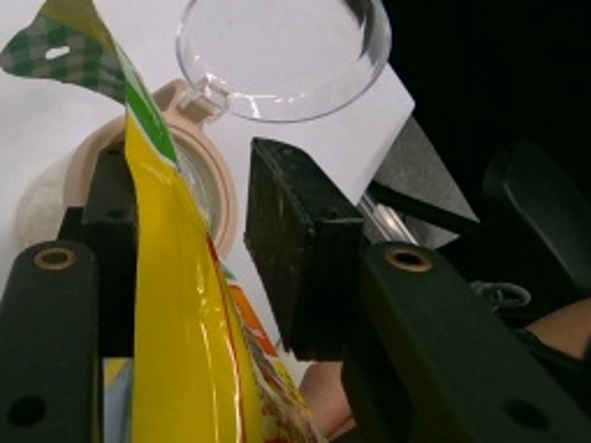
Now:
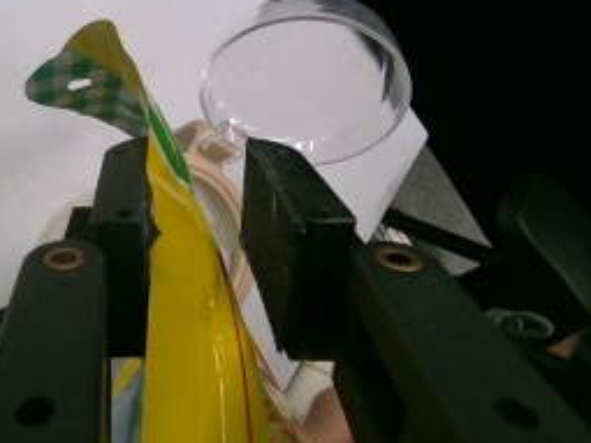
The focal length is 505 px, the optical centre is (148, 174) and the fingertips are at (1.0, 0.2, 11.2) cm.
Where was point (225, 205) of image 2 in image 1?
[205, 163]
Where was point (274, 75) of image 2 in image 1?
[251, 27]
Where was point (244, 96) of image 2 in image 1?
[221, 49]
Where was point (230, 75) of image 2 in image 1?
[206, 26]
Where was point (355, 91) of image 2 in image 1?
[333, 44]
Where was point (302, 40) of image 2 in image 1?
out of view
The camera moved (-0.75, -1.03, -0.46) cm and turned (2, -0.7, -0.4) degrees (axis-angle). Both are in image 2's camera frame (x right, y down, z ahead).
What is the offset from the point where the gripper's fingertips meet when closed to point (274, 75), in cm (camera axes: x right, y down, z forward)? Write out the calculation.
Match in image 1: (251, 27)
Lens distortion: small
Without the rotation = (251, 27) rotated by (-2, 0.7, 0.4) degrees = (257, 46)
Shift in y = 46 - 75 = -29 px
Pixels from centre = 46 - 174 = -128 px
Depth = (focal length · move down - pixels from centre · move ahead) / shift = (505 · (-1.03) - (-128) · (-0.46)) / (-29) = (-520.15 - 58.88) / (-29) = -579.03 / (-29) = 20.0 cm
Right of the camera = (x - centre x) · depth / focal length = (274 - 148) · 20.0 / 505 = 5.0 cm
Down from the camera = (y - centre y) · depth / focal length = (75 - 174) · 20.0 / 505 = -3.9 cm
Offset = (right, down, depth) - fingertips = (5.0, -3.9, 20.0) - (1.0, 0.2, 11.2) = (4.0, -4.1, 8.8) cm
Between the fingers? no
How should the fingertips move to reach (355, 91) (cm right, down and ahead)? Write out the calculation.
Match in image 1: (333, 44)
Lens distortion: small
Without the rotation = (333, 44) rotated by (-2, 0.7, 0.4) degrees = (339, 63)
Shift in y = 63 - 91 = -28 px
Pixels from centre = 63 - 174 = -111 px
Depth = (focal length · move down - pixels from centre · move ahead) / shift = (505 · (-1.03) - (-111) · (-0.46)) / (-28) = (-520.15 - 51.06) / (-28) = -571.21 / (-28) = 20.4 cm
Right of the camera = (x - centre x) · depth / focal length = (355 - 148) · 20.4 / 505 = 8.4 cm
Down from the camera = (y - centre y) · depth / focal length = (91 - 174) · 20.4 / 505 = -3.4 cm
Offset = (right, down, depth) - fingertips = (8.4, -3.4, 20.4) - (1.0, 0.2, 11.2) = (7.4, -3.6, 9.2) cm
Between the fingers? no
